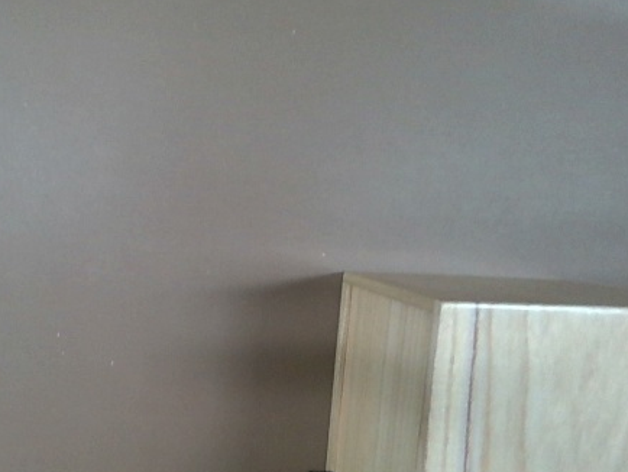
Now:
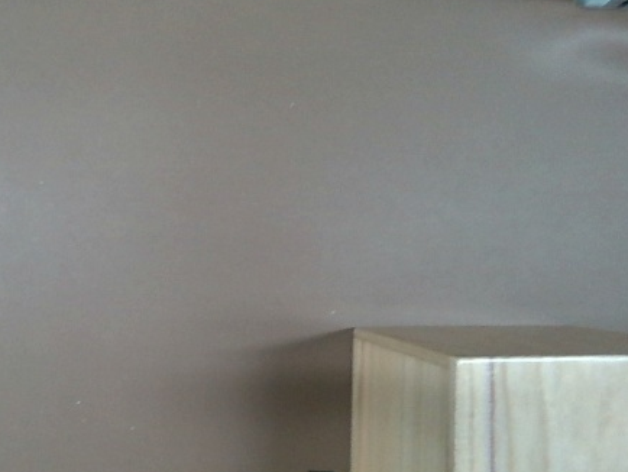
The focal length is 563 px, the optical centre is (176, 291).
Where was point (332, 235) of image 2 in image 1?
[326, 175]
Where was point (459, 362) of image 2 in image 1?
[444, 306]
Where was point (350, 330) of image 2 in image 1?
[340, 275]
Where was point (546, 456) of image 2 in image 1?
[524, 406]
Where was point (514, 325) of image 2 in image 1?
[508, 277]
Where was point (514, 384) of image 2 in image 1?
[498, 331]
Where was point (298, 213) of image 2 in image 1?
[293, 151]
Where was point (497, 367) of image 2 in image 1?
[482, 312]
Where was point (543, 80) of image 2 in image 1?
[564, 17]
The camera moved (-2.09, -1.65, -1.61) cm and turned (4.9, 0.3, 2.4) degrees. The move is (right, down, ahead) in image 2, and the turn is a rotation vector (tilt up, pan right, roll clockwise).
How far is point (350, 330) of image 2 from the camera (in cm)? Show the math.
Match in image 1: (340, 275)
Lens distortion: small
With the camera's turn undone = (340, 275) rotated by (-4.9, -0.3, -2.4) degrees = (337, 316)
Parallax in y = 316 - 330 = -14 px
Pixels from centre = 316 - 291 = 25 px
Depth = (focal length * move down - pixels from centre * move ahead) / parallax = (563 * (-1.65) - 25 * (-1.61)) / (-14) = (-928.95 - (-40.25)) / (-14) = -888.7 / (-14) = 63.5 cm
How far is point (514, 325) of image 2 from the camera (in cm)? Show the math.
Match in image 1: (508, 277)
Lens distortion: small
With the camera's turn undone = (508, 277) rotated by (-4.9, -0.3, -2.4) degrees = (504, 311)
Parallax in y = 311 - 325 = -14 px
Pixels from centre = 311 - 291 = 20 px
Depth = (focal length * move down - pixels from centre * move ahead) / parallax = (563 * (-1.65) - 20 * (-1.61)) / (-14) = (-928.95 - (-32.2)) / (-14) = -896.75 / (-14) = 64.1 cm
